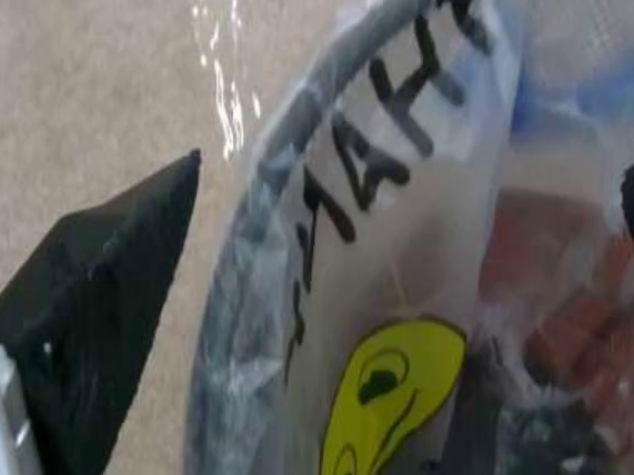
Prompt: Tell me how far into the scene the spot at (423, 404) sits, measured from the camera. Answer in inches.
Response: Its depth is about 8.5 inches.

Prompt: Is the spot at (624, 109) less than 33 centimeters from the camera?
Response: Yes.

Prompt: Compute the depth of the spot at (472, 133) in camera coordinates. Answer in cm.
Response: About 16.0 centimeters from the camera.

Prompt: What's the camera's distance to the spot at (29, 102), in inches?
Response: Somewhere near 18.6 inches.

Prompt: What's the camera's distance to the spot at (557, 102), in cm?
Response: About 19.6 centimeters from the camera.

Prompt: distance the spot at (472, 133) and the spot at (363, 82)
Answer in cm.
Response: Straight line: 3.8 centimeters.

